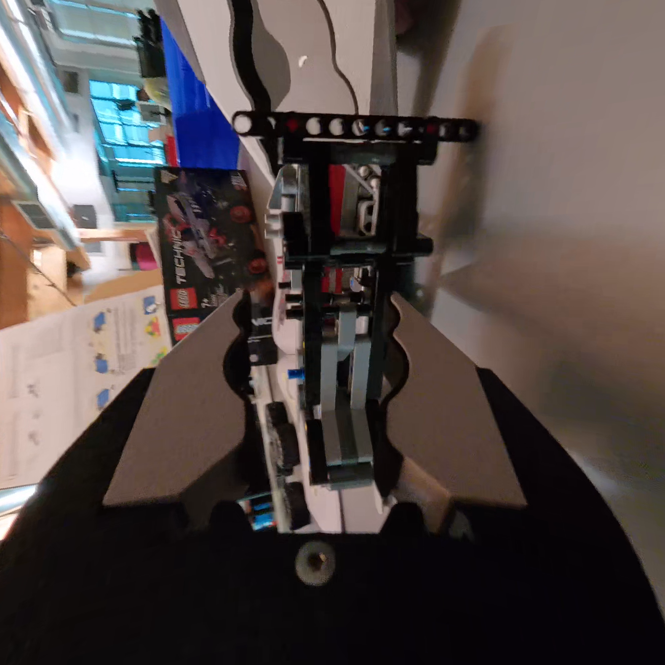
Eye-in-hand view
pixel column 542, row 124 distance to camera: 11 cm.
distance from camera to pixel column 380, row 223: 14 cm.
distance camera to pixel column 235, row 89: 16 cm.
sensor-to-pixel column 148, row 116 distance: 434 cm.
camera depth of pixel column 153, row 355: 54 cm.
